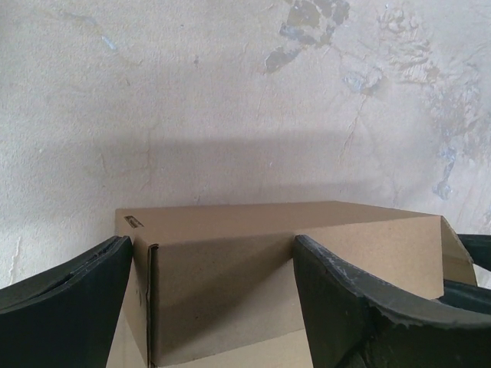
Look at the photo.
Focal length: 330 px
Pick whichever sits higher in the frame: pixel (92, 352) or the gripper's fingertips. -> The gripper's fingertips are higher in the frame.
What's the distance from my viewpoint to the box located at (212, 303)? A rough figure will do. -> About 13 cm from the camera.
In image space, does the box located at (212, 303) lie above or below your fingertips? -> In the image, the box located at (212, 303) is below the fingertips.
